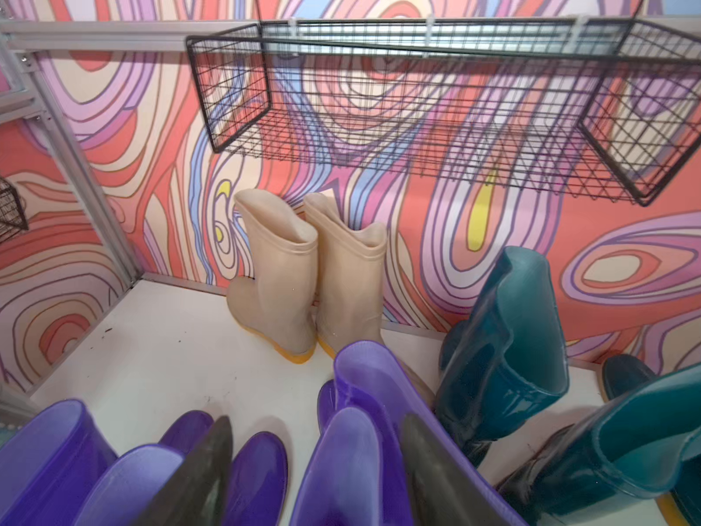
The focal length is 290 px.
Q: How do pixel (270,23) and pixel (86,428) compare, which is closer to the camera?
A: pixel (86,428)
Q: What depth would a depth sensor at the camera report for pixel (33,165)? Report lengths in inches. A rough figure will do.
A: 18
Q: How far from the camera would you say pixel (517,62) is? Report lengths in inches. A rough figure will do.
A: 14
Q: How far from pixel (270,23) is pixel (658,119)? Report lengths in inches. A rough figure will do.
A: 18
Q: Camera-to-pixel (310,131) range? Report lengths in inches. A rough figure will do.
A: 18
